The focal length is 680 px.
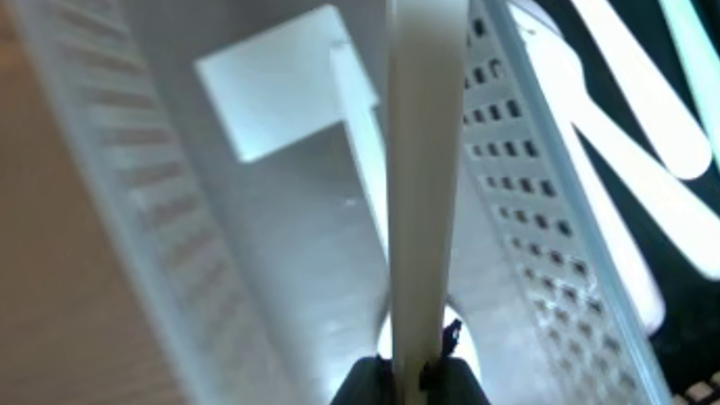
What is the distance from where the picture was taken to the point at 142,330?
0.280m

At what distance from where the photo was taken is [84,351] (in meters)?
0.279

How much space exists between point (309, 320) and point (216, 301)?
56mm

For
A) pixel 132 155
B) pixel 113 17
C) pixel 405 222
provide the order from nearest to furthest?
pixel 405 222, pixel 132 155, pixel 113 17

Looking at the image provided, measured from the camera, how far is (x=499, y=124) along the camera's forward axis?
0.223m

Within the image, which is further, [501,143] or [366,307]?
[366,307]

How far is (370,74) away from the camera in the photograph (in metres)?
0.275

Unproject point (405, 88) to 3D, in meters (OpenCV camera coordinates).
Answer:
(0.005, -0.012, 0.071)

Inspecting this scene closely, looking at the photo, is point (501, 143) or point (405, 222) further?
point (501, 143)

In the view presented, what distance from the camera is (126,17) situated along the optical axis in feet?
0.879

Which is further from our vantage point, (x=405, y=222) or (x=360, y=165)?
(x=360, y=165)

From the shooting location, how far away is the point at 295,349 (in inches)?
11.15

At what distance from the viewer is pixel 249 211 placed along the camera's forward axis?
0.277 metres

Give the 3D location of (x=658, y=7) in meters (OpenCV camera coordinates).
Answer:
(0.126, -0.082, 0.274)

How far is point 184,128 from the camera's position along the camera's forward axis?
27.3 cm

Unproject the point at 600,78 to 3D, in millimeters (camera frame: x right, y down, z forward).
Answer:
(100, -52, 274)

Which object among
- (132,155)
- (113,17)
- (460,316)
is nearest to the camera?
(132,155)

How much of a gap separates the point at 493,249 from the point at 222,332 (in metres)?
0.119

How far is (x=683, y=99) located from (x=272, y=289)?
0.625ft

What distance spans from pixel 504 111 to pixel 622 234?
0.100m

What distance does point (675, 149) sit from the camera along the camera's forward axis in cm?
27.8

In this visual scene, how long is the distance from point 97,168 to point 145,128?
0.054 metres

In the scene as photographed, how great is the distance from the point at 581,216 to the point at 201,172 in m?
0.152
